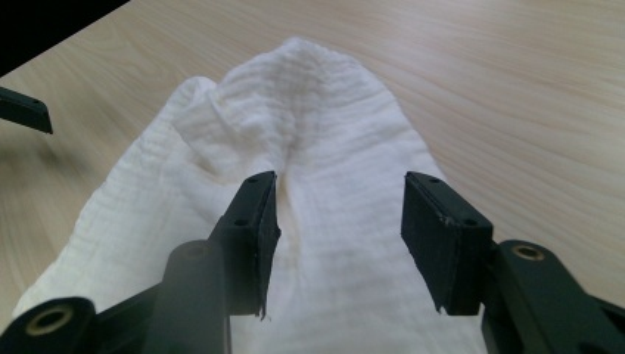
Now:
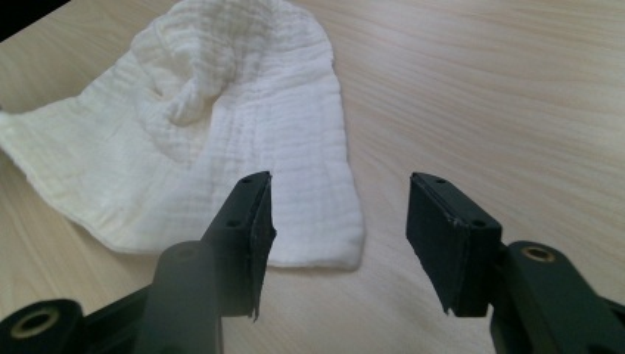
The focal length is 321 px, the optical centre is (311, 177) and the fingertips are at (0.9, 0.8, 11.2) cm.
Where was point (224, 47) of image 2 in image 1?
[287, 112]
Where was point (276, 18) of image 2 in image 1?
[325, 70]
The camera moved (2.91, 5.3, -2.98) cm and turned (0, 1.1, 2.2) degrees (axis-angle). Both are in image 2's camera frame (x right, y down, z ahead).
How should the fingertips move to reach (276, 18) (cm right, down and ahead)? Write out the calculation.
Match in image 1: (325, 70)
Lens distortion: small
With the camera's turn undone = (325, 70) rotated by (0, -1.1, -2.2) degrees = (315, 70)
Disparity in y = 70 − 18 = 52 px
Pixels from centre = 70 − 177 = -107 px
Depth = (focal length × move down − pixels from centre × move ahead) ÷ disparity = (321 × 5.3 − (-107) × (-2.98)) ÷ 52 = (1701.3 − 318.86) ÷ 52 = 1382.44 ÷ 52 = 26.6 cm
Right of the camera ≈ -2.9 cm
Down from the camera ≈ -13.4 cm
Offset = (right, down, depth) − fingertips = (-2.9, -13.4, 26.6) − (0.9, 0.8, 11.2) = (-3.8, -14.2, 15.4) cm
Is that point where the fingertips would close? no
